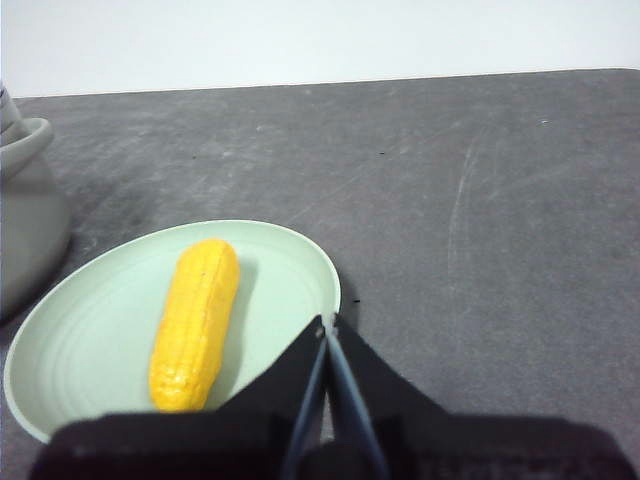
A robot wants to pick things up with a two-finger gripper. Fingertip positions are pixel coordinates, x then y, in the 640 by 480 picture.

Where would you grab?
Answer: [[144, 346], [262, 310]]

